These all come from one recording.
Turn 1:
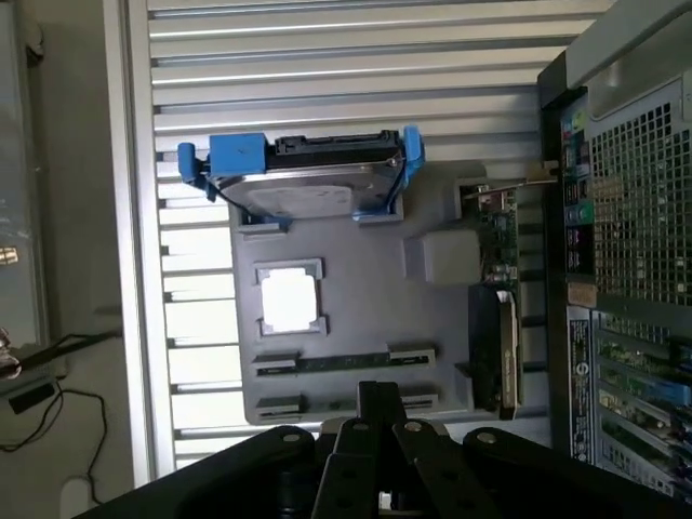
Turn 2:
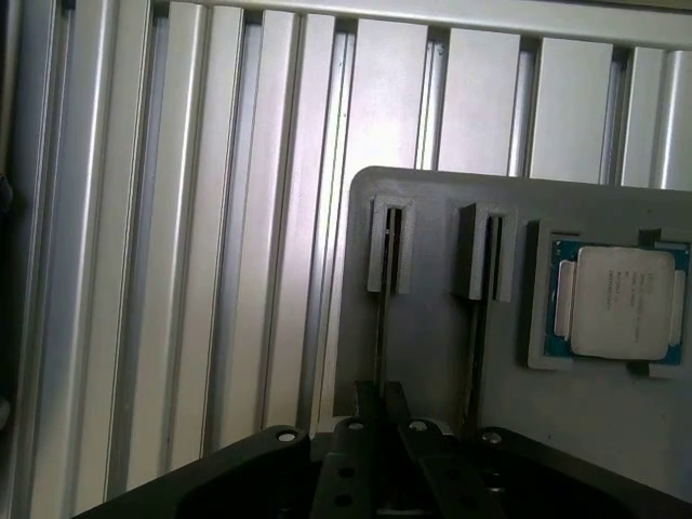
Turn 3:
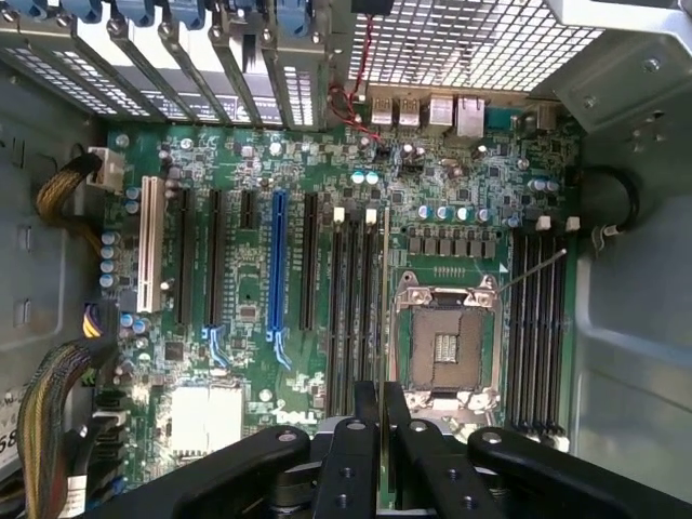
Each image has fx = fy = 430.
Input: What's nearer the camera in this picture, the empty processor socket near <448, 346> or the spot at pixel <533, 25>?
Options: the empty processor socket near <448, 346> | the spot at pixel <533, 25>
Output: the spot at pixel <533, 25>
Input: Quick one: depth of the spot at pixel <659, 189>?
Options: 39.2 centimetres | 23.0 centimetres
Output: 23.0 centimetres
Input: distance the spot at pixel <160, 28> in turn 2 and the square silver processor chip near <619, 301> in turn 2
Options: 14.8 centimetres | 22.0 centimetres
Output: 22.0 centimetres
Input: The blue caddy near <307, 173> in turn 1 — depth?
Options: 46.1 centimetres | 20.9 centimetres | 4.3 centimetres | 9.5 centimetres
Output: 20.9 centimetres
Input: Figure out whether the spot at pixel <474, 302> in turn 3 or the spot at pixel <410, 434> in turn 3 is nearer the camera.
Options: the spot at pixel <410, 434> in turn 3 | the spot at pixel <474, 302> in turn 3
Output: the spot at pixel <410, 434> in turn 3
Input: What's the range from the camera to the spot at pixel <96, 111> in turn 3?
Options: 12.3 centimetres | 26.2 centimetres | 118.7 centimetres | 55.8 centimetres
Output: 26.2 centimetres
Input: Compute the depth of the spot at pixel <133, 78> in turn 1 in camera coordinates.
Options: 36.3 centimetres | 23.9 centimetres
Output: 36.3 centimetres
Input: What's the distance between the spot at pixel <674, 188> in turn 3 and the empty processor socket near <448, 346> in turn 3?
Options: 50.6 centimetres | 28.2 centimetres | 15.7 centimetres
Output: 15.7 centimetres
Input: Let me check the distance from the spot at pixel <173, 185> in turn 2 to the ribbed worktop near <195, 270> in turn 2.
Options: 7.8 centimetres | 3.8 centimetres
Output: 3.8 centimetres
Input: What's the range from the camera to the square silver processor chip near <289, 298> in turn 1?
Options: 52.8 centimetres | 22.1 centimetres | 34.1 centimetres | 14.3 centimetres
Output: 34.1 centimetres
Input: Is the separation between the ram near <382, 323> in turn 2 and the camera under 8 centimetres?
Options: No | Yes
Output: No
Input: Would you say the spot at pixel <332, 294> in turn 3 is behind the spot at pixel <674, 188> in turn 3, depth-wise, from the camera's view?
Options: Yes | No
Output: Yes
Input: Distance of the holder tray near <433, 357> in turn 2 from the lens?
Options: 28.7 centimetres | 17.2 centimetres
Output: 17.2 centimetres
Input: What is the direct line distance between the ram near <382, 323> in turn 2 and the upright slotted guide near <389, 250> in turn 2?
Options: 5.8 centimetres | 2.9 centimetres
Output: 2.9 centimetres
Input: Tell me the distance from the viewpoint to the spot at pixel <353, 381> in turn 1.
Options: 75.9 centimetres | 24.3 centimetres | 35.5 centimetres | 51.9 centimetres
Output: 35.5 centimetres
